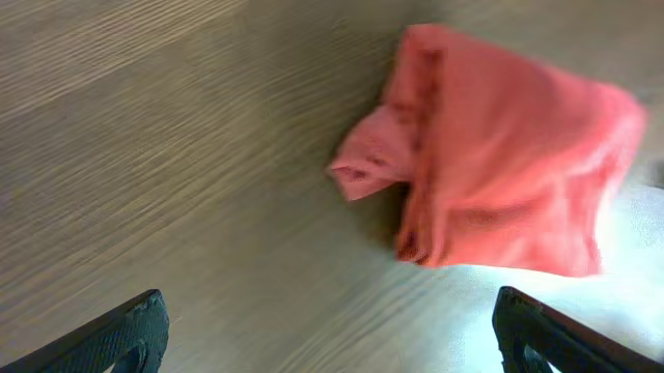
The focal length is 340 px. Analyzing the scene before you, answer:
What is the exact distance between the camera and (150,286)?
224mm

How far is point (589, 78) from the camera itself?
35.2 centimetres

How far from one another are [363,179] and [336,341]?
0.133 metres

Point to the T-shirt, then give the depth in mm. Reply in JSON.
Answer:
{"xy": [509, 155], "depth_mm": 261}

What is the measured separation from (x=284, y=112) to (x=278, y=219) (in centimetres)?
7.9

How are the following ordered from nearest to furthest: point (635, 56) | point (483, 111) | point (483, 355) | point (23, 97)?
point (23, 97)
point (483, 111)
point (483, 355)
point (635, 56)

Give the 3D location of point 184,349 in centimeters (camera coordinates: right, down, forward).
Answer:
(-10.5, 11.4, 23.4)

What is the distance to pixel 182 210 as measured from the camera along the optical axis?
0.228m

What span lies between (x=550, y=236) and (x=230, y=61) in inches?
11.37

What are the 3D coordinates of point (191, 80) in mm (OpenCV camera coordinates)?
(-95, -72, 224)

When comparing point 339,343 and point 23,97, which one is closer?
point 23,97

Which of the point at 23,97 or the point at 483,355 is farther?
the point at 483,355

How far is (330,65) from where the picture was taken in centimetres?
25.6

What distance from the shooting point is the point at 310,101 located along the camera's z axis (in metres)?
0.253

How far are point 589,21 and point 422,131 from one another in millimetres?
252

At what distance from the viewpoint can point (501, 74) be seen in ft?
0.842

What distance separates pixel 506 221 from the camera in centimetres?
27.2

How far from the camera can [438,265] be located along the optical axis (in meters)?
0.273
